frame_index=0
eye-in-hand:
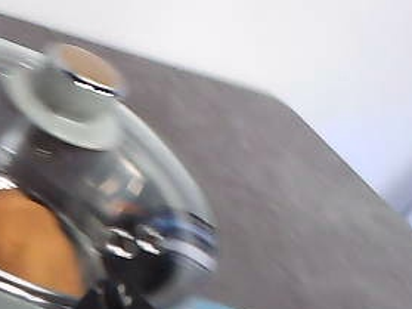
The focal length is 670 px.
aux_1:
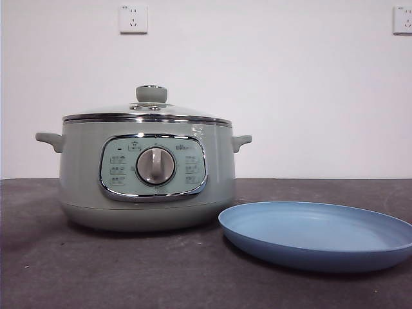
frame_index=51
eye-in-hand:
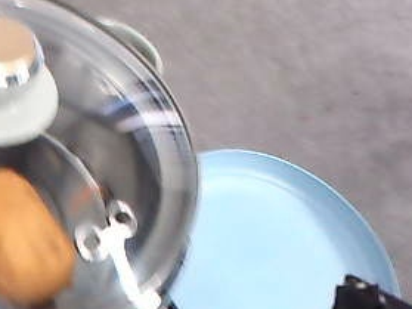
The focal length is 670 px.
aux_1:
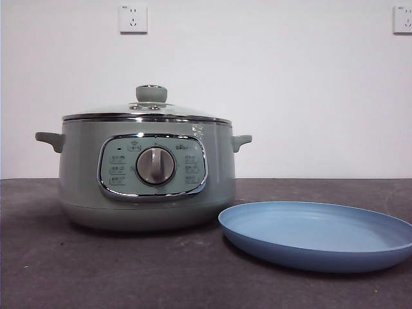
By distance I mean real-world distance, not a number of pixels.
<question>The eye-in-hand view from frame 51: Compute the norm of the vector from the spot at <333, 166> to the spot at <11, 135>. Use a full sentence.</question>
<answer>distance from the spot at <333, 166> to the spot at <11, 135> is roughly 0.397 m</answer>
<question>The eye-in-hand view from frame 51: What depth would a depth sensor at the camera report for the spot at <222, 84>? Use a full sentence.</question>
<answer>The spot at <222, 84> appears at a camera distance of 0.658 m.</answer>
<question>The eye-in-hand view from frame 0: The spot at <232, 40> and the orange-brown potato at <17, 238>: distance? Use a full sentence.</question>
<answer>As the crow flies, the spot at <232, 40> to the orange-brown potato at <17, 238> is 0.833 m.</answer>
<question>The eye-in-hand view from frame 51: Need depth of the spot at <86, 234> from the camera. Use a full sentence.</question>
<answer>Relative to the camera, the spot at <86, 234> sits at a depth of 0.371 m.</answer>
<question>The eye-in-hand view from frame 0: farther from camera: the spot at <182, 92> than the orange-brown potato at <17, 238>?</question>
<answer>yes</answer>
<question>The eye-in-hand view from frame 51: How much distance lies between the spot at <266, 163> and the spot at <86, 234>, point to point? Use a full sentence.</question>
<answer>distance from the spot at <266, 163> to the spot at <86, 234> is roughly 0.245 m</answer>
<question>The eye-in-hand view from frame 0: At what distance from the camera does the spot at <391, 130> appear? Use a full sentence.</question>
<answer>The z-distance from the camera to the spot at <391, 130> is 1.591 m.</answer>
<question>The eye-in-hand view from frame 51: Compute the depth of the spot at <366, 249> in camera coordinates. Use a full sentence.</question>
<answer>The camera is separated from the spot at <366, 249> by 0.566 m.</answer>
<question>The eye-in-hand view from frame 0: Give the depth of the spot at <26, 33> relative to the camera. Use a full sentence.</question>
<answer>The distance between the lens and the spot at <26, 33> is 0.853 m.</answer>
